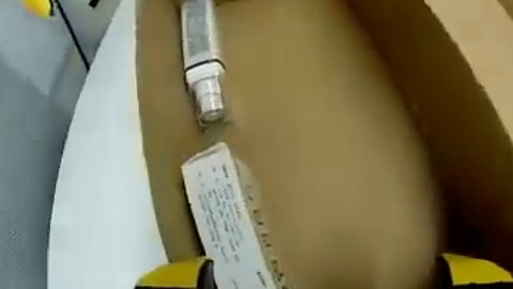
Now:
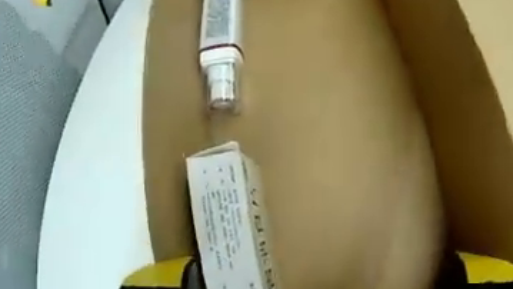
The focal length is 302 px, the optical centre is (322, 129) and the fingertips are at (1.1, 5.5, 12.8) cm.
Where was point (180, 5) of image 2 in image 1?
[161, 29]
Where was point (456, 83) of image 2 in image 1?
[428, 65]
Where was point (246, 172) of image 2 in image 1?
[238, 169]
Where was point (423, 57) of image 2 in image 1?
[395, 48]
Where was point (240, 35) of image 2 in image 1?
[220, 50]
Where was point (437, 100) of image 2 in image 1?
[415, 86]
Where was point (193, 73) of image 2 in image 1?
[182, 90]
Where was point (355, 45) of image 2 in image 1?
[329, 47]
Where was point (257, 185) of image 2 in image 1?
[252, 182]
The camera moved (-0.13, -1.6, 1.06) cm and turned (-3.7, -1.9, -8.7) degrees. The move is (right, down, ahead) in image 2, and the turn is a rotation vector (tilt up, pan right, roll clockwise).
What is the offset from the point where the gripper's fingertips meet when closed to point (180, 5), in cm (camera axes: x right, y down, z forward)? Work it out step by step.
Same point in image 1: (161, 29)
Lens distortion: large, but it mostly cancels out here
With the camera's turn undone = (161, 29) rotated by (3.7, 1.9, 8.7) degrees = (188, -14)
Parallax in y = -14 − 5 = -19 px
Pixels from centre = -14 − 129 = -143 px
Depth = (focal length × move down − pixels from centre × move ahead) / parallax = (302 × (-1.6) − (-143) × 1.06) / (-19) = (-483.2 − (-151.58)) / (-19) = -331.62 / (-19) = 17.5 cm
Right of the camera ≈ -9.6 cm
Down from the camera ≈ -8.4 cm
Offset = (right, down, depth) − fingertips = (-9.6, -8.4, 17.5) − (1.1, 5.5, 12.8) = (-10.7, -13.9, 4.7) cm
Would closing now pinch that exact spot? no
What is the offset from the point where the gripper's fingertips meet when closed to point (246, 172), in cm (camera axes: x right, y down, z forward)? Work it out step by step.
Same point in image 1: (238, 169)
Lens distortion: small
With the camera's turn undone = (238, 169) rotated by (3.7, 1.9, 8.7) degrees = (246, 137)
Parallax in y = 137 − 172 = -35 px
Pixels from centre = 137 − 129 = 8 px
Depth = (focal length × move down − pixels from centre × move ahead) / parallax = (302 × (-1.6) − 8 × 1.06) / (-35) = (-483.2 − 8.48) / (-35) = -491.68 / (-35) = 14.0 cm
Right of the camera = (x − centre x) × depth / focal length = (246 − 322) × 14.0 / 302 = -3.5 cm
Down from the camera = (y − centre y) × depth / focal length = (172 − 129) × 14.0 / 302 = 2.0 cm
Offset = (right, down, depth) − fingertips = (-3.5, 2.0, 14.0) − (1.1, 5.5, 12.8) = (-4.6, -3.5, 1.2) cm
Would closing now pinch that exact spot? no
